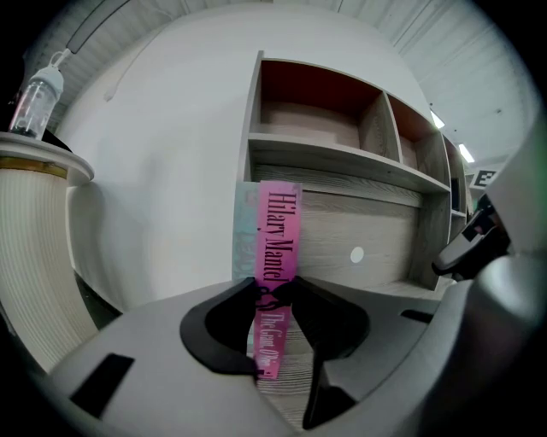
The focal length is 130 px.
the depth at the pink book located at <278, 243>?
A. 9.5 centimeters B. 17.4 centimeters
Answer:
A
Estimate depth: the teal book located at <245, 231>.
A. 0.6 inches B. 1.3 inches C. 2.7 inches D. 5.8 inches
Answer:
D
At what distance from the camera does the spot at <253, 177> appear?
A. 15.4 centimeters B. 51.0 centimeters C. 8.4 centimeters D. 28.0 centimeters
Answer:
D
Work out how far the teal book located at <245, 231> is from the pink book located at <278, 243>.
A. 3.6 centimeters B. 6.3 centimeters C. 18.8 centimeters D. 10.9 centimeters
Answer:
B
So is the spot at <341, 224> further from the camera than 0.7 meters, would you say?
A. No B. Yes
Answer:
A
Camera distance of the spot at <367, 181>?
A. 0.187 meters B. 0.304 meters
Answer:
B
